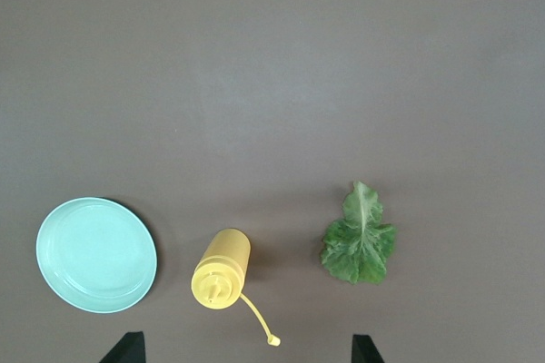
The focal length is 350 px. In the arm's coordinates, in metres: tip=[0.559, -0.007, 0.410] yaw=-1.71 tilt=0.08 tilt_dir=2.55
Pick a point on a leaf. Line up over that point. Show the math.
Leaf: pixel (359, 244)
Where the gripper would land: (274, 204)
Gap right in the image ≈ 0.135 m
Gap up in the image ≈ -0.063 m
Image right, in the arm's axes = (cos(yaw), sin(yaw)) = (cos(-1.71), sin(-1.71)) = (-0.139, -0.990)
Image up, in the arm's axes = (-sin(yaw), cos(yaw)) = (0.990, -0.139)
Move = gap right × image right + gap up × image up = 0.135 × (-0.139, -0.990) + (-0.063) × (0.990, -0.139) = (-0.081, -0.125) m
New position = tip + move = (0.559, -0.007) + (-0.081, -0.125) = (0.478, -0.132) m
Distance to move = √((-0.081)² + (-0.125)²) = 0.149 m
Lined up before moving (within 0.02 m)? 0.149 ≥ 0.02, so no
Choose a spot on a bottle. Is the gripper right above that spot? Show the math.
Bottle: pixel (217, 281)
Where the gripper would land: (274, 204)
Gap right in the image ≈ -0.065 m
Gap up in the image ≈ -0.065 m
Image right, in the arm's axes = (cos(yaw), sin(yaw)) = (cos(-1.71), sin(-1.71)) = (-0.139, -0.990)
Image up, in the arm's axes = (-sin(yaw), cos(yaw)) = (0.990, -0.139)
Move = gap right × image right + gap up × image up = -0.065 × (-0.139, -0.990) + (-0.065) × (0.990, -0.139) = (-0.055, 0.073) m
New position = tip + move = (0.559, -0.007) + (-0.055, 0.073) = (0.504, 0.066) m
Distance to move = √((-0.055)² + 0.073²) = 0.091 m
Lined up (within 0.02 m)? 0.091 ≥ 0.02, so no
